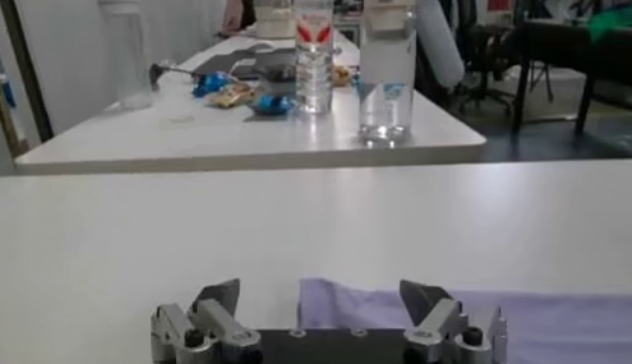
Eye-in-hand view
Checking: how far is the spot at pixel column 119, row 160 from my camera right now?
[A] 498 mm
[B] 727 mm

A

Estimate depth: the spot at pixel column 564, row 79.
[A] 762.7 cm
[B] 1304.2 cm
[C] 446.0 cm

C

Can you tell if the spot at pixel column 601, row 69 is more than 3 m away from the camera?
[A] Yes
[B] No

B

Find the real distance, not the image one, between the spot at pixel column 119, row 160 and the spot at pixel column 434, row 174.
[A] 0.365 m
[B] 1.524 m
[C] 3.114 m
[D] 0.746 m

A

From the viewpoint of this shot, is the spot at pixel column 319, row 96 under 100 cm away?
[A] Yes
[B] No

A

